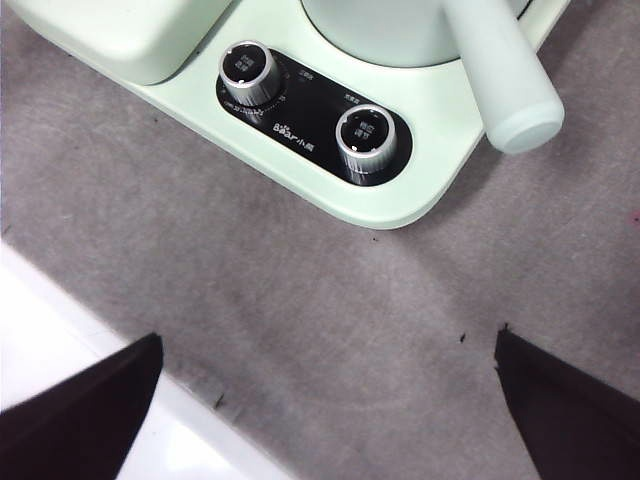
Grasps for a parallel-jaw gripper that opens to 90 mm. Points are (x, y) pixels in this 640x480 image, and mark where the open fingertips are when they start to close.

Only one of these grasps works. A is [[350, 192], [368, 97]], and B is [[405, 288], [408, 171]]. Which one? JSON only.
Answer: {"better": "A", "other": "misses"}

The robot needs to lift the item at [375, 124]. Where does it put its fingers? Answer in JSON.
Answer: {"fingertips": [[322, 146], [416, 141]]}

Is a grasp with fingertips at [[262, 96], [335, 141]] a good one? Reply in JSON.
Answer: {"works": false, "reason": "finger_hits_object"}

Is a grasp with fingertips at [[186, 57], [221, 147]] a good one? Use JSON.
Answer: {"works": false, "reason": "misses"}

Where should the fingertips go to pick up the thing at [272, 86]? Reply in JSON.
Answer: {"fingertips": [[213, 100], [294, 58]]}

